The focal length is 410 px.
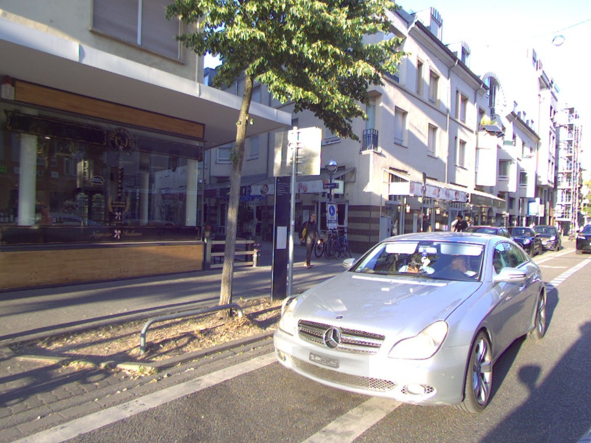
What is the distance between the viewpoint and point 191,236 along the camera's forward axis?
1015 cm

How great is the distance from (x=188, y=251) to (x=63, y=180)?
9.96 m

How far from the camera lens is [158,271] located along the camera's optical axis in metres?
9.42

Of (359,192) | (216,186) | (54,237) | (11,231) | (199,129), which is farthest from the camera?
(216,186)

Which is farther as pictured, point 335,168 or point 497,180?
point 497,180

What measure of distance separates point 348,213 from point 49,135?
13432 millimetres

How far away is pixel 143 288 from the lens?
7.90 m

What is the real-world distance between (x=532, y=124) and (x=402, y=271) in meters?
45.6

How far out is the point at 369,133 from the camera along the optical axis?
18.5m

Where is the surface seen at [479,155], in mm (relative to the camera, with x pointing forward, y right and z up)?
(29226, 12571, 4369)

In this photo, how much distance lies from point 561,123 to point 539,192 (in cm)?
1645

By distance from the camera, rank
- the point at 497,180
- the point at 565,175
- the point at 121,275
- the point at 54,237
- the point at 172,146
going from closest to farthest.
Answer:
the point at 54,237
the point at 121,275
the point at 172,146
the point at 497,180
the point at 565,175

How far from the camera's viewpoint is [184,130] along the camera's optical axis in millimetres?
9935

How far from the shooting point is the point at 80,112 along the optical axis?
26.0 ft

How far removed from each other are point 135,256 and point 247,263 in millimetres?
3604

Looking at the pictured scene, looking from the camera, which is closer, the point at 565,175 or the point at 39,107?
the point at 39,107

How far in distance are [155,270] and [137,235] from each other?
0.91 m

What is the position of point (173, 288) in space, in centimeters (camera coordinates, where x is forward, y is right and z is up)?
(810, -243, -128)

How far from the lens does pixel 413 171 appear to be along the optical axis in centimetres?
2056

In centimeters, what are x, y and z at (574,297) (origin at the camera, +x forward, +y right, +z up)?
(868, 559, -146)

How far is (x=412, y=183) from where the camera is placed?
1738cm

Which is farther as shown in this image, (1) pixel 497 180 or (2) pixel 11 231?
(1) pixel 497 180

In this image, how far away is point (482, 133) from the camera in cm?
2897
